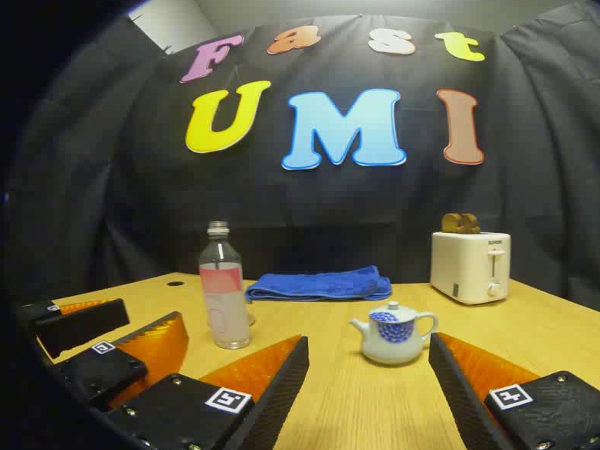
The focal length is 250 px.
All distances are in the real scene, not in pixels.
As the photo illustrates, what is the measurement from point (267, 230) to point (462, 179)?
1.967 feet

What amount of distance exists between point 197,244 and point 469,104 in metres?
1.056

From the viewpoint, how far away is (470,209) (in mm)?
575

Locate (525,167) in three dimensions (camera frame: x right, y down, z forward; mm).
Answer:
(672, -221, 498)

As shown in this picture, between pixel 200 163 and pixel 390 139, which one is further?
pixel 200 163

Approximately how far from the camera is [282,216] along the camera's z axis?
2.322 feet

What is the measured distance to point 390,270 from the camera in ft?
2.087

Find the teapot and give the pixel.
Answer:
(395, 334)

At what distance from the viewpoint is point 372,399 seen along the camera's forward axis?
18.0 cm

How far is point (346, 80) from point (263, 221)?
22.73 inches

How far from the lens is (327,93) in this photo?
0.685 metres

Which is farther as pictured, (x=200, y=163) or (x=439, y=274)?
(x=200, y=163)

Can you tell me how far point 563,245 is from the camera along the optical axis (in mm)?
387

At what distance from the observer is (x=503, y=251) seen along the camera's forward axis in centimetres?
33.9

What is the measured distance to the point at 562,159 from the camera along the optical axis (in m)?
0.392

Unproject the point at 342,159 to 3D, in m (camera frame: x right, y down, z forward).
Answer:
(0.113, -0.211, 0.659)

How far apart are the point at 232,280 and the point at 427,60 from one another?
0.968 metres
